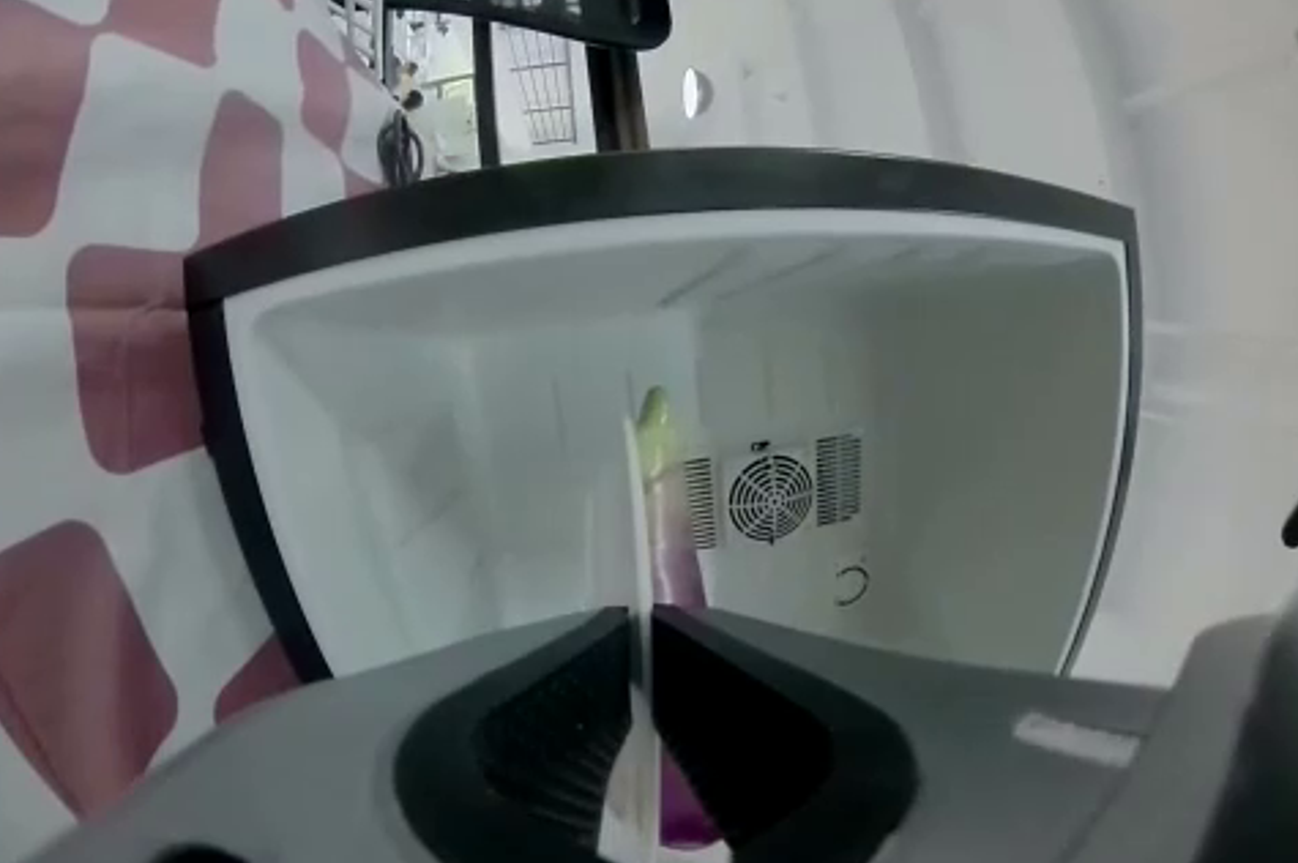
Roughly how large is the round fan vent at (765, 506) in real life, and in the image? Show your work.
Real size: about 8.1 cm
Edge pixels: (751, 535), (790, 457)
Apparent size = sqrt((790 - 751)^2 + (535 - 457)^2) = 87 px
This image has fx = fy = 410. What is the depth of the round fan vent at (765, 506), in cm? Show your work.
Distance from the camera = focal length * real size / apparent size = 410 * 8.1 / 87 = 38.2 cm
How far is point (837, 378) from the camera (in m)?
0.34
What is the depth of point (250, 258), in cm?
10.6
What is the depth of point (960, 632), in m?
0.26
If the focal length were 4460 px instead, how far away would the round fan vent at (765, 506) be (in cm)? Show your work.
Distance from the camera = focal length * real size / apparent size = 4460 * 8.1 / 87 = 415.2 cm
